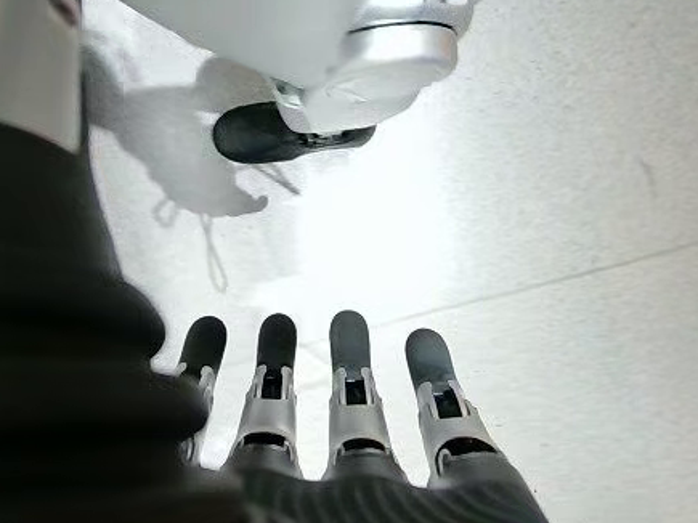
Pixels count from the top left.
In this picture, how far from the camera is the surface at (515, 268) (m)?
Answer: 0.507
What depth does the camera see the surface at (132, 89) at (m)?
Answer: 0.454
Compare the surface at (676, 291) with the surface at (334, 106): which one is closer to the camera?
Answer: surface at (334, 106)
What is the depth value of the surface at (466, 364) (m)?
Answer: 0.515
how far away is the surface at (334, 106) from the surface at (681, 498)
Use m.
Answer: 0.569
